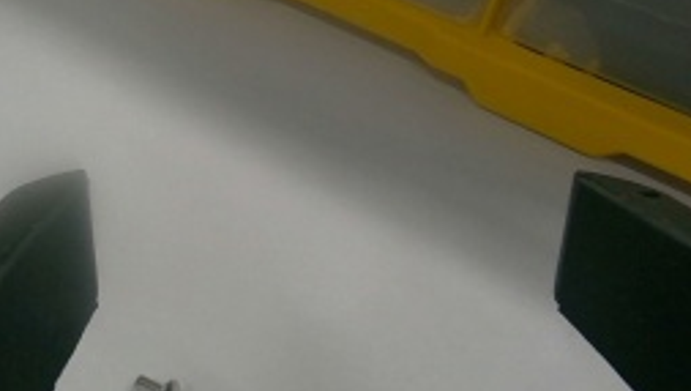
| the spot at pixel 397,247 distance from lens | 198 mm |
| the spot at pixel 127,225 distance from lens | 184 mm |
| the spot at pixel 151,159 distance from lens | 204 mm |
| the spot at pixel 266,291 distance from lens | 178 mm |
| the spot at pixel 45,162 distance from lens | 195 mm |
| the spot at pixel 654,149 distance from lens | 227 mm |
